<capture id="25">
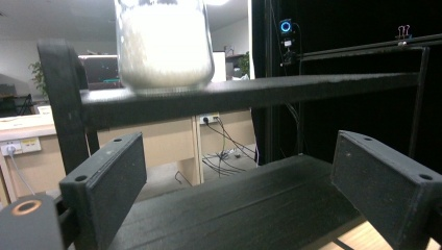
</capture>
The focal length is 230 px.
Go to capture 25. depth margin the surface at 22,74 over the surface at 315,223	15.7 feet
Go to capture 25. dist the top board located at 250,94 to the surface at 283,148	4.6 feet
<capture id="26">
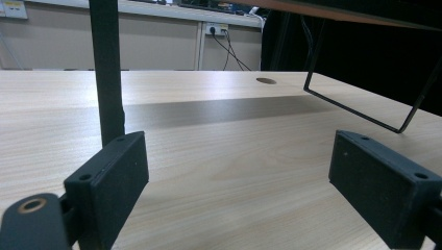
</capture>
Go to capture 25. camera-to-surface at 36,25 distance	15.5 feet
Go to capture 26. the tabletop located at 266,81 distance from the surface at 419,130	1.1 feet
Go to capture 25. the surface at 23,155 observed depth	4.1 feet
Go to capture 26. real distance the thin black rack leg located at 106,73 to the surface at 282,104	1.2 feet
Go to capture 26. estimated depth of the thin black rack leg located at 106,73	0.4 feet
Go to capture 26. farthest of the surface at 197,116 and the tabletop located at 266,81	the tabletop located at 266,81
